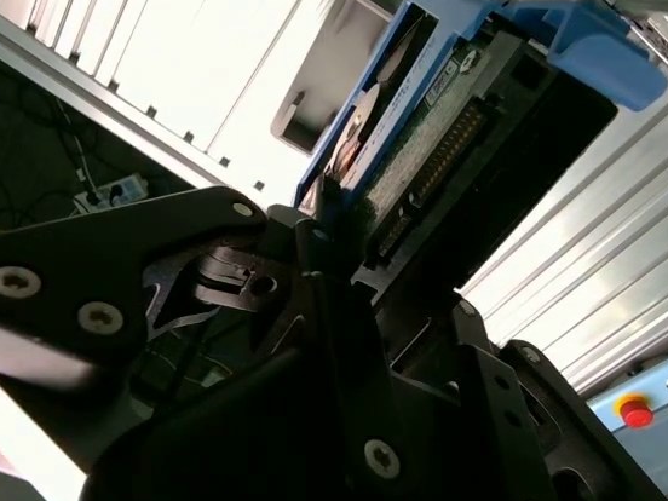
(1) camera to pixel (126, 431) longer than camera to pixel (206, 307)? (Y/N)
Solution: N
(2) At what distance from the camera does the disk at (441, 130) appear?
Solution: Depth: 11.8 cm.
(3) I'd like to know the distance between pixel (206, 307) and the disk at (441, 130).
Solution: Roughly 7.0 cm.
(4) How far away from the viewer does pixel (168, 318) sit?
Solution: 10.0 cm or so.
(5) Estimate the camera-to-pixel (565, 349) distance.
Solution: 53.7 cm, roughly.
